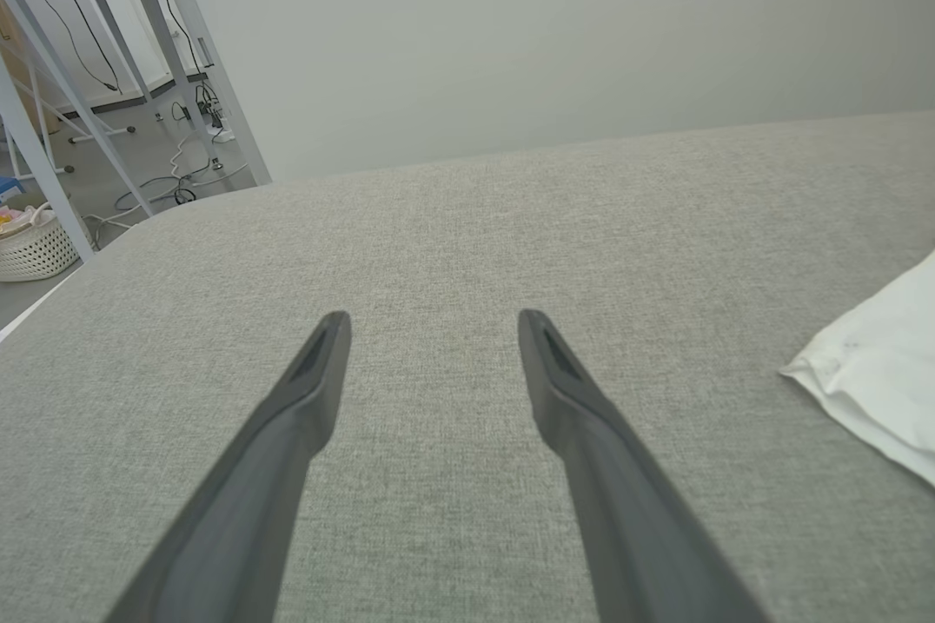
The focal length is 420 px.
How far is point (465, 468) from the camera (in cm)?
14.6
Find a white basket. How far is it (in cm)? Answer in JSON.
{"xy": [32, 255], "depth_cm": 105.0}
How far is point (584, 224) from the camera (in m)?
0.233
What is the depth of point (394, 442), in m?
0.158
